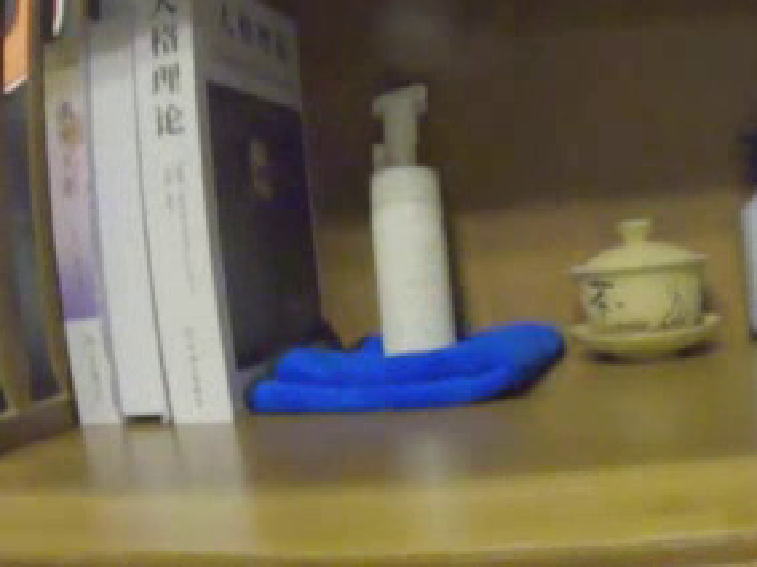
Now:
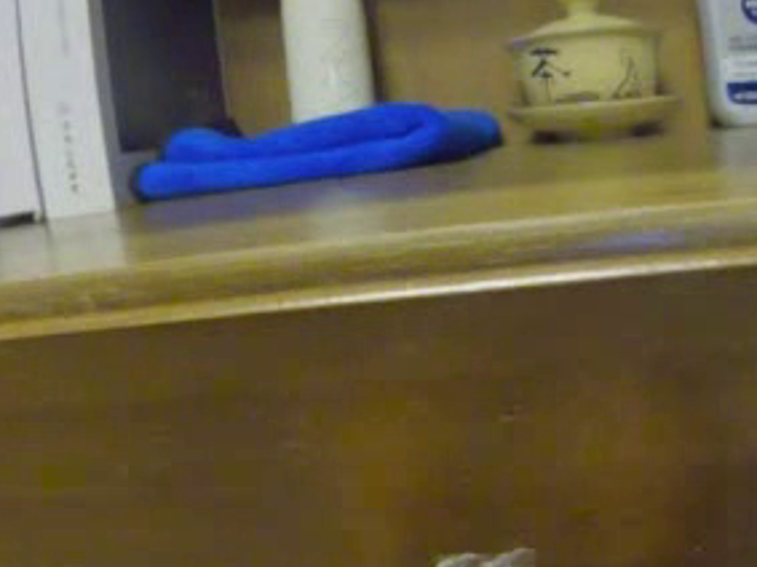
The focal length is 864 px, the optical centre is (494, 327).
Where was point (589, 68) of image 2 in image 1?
[641, 300]
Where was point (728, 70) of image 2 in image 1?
out of view
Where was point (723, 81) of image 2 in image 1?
out of view
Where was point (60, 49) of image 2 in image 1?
[185, 275]
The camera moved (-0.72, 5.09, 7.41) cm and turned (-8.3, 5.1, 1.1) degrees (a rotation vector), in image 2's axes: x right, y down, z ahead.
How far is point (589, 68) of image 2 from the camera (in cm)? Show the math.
In image 1: (641, 300)
Lens distortion: too large to triangulate
Depth by eye ≈ 39.1 cm
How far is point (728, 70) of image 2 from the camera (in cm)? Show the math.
In image 1: out of view, so can't triangulate
Depth by eye ≈ 42.4 cm
